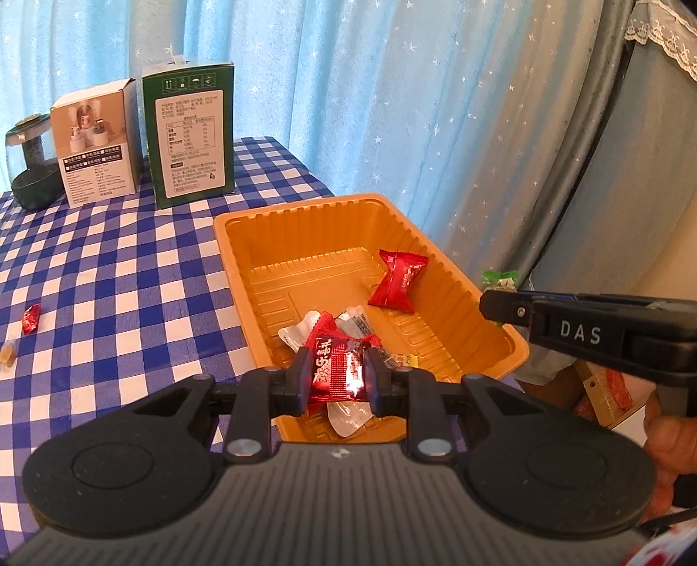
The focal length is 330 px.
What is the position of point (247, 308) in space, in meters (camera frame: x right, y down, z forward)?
(-0.070, 0.026, 0.242)

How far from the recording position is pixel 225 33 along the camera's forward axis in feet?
1.74

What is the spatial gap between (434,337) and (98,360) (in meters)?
0.34

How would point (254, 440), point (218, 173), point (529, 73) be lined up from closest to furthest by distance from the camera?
1. point (254, 440)
2. point (218, 173)
3. point (529, 73)

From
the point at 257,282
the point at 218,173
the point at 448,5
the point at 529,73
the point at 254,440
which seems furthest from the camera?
the point at 529,73

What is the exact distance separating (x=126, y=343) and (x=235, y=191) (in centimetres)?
29.8

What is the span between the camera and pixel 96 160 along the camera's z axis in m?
0.38

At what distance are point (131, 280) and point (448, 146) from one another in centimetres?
86.3

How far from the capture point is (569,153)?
0.82 meters

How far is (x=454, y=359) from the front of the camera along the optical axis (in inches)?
12.06

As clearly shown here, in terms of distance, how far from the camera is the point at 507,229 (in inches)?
40.54

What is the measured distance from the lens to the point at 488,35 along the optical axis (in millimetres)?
618

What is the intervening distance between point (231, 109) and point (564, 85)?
0.93 m

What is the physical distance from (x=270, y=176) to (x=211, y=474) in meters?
0.53

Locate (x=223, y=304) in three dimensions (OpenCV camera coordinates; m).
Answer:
(-0.120, 0.030, 0.321)

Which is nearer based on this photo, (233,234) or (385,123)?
(233,234)

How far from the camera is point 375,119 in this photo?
0.75 m

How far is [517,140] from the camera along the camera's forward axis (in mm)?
865

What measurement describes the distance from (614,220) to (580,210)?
0.481ft

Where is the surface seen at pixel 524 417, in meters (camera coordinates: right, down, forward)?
(0.045, 0.034, 0.064)

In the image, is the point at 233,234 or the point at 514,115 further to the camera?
the point at 514,115

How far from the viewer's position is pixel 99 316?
0.903 feet

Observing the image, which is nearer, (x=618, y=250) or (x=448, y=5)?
(x=448, y=5)
